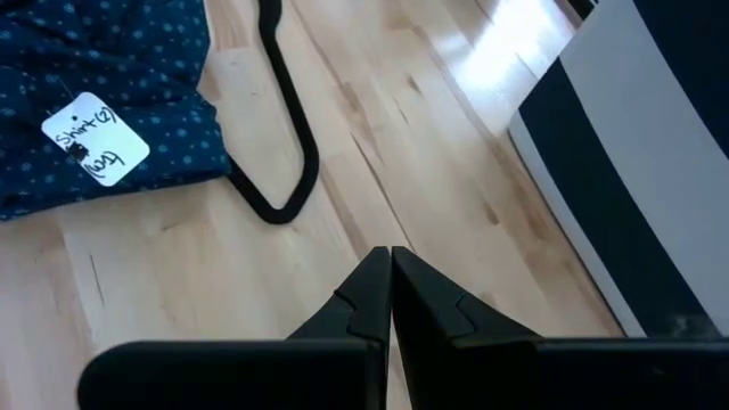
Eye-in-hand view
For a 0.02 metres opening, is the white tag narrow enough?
no

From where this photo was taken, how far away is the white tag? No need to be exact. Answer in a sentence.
The white tag lies at roughly 0.22 metres from the camera.

